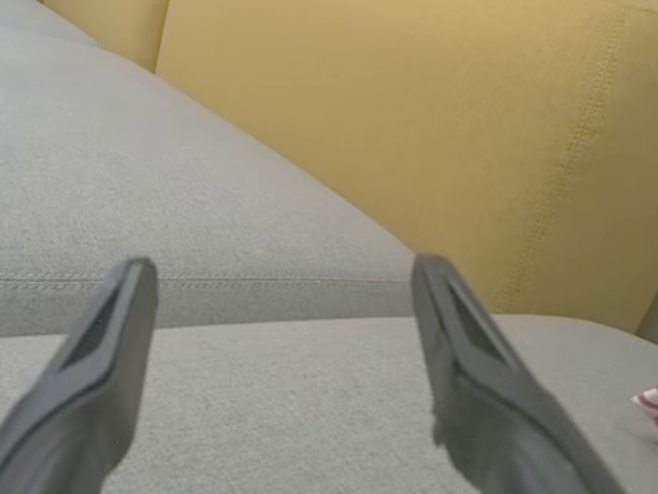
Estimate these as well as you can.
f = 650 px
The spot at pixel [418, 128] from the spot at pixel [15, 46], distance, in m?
0.680 m.
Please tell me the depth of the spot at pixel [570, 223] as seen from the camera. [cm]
69.2 cm.
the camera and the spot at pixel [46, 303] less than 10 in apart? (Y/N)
N.
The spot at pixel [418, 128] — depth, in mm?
798 mm.
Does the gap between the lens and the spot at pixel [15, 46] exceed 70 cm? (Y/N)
Y.
